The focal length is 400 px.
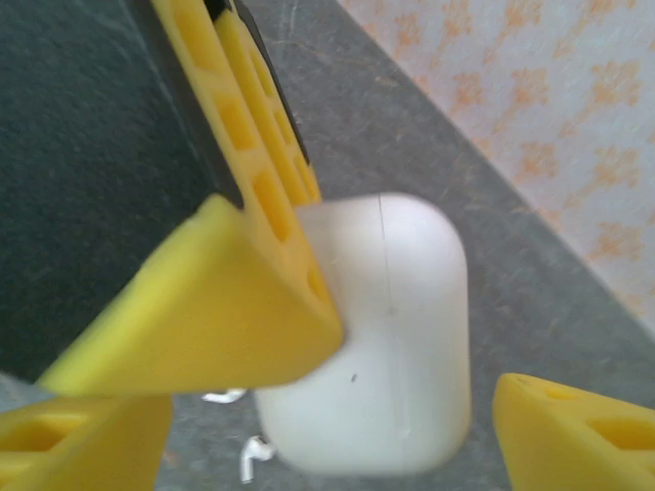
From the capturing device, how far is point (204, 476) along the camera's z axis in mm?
306

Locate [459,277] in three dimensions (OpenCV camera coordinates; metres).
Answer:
(0.023, 0.006, 0.072)

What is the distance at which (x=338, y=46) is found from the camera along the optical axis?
24.44 inches

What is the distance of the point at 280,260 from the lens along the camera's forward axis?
2.10 inches

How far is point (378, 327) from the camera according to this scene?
0.229 feet

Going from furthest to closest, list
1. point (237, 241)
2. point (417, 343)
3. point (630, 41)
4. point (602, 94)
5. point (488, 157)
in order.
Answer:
1. point (488, 157)
2. point (602, 94)
3. point (630, 41)
4. point (417, 343)
5. point (237, 241)

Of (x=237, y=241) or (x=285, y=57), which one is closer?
(x=237, y=241)

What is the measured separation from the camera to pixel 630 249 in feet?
1.59

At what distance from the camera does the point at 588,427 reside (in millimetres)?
66

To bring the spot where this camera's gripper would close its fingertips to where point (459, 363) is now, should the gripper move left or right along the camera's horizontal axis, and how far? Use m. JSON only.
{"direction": "right", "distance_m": 0.024}

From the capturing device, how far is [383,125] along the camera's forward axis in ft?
1.81

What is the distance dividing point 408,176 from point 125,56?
1.631 feet

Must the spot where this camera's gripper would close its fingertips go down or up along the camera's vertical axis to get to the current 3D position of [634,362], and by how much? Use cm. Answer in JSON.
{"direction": "down", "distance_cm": 10.3}

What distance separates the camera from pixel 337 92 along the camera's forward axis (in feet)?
1.85

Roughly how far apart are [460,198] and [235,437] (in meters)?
0.38

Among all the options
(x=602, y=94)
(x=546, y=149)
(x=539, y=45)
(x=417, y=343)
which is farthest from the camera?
(x=546, y=149)

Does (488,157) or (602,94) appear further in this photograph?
(488,157)

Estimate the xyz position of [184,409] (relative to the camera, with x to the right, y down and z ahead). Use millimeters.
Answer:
(-120, 137, 325)

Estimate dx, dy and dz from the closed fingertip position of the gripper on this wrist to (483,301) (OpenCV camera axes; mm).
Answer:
(170, 31, 354)

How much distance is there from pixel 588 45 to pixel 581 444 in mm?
515

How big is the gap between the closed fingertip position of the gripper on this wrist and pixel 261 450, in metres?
0.27

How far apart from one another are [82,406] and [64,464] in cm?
1.6

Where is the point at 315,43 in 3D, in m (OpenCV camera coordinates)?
(-0.024, -0.305, 0.612)

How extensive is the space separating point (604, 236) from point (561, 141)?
0.437ft

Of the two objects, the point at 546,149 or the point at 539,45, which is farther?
the point at 546,149

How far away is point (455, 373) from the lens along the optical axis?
0.07 metres

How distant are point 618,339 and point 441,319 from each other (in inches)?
20.29
